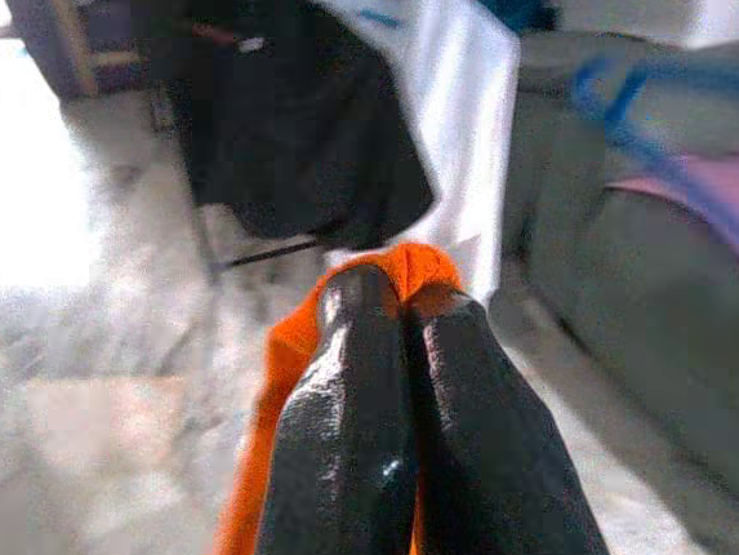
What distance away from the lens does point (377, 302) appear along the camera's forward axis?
3.14 inches

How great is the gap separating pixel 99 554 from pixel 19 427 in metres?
0.297

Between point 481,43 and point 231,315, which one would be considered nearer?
point 481,43

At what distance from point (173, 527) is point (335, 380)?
916mm

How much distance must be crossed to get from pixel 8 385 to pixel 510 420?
1195mm

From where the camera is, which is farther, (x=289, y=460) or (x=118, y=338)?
(x=118, y=338)

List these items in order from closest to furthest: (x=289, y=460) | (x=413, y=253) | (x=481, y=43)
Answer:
1. (x=289, y=460)
2. (x=413, y=253)
3. (x=481, y=43)

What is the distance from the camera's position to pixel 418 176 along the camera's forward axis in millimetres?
721

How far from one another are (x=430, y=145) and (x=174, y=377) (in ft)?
2.209

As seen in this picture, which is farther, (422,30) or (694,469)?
(694,469)

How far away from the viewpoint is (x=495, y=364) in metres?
0.068

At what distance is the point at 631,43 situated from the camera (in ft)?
3.325

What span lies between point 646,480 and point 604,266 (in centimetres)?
38.3

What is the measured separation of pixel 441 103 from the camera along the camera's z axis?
29.04 inches

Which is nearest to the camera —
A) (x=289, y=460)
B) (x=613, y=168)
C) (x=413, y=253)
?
(x=289, y=460)

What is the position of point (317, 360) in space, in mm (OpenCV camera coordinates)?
(-7, 11, 70)

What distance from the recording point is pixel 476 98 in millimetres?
718

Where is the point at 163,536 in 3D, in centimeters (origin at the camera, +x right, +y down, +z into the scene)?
(-32.6, 40.8, 82.6)

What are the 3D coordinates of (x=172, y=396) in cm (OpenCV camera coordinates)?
(-37.9, 22.9, 100.2)

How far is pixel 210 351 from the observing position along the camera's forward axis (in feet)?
3.566

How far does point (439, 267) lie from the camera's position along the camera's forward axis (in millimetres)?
99

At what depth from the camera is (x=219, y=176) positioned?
75.0 cm

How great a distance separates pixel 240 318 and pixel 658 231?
83.3 centimetres
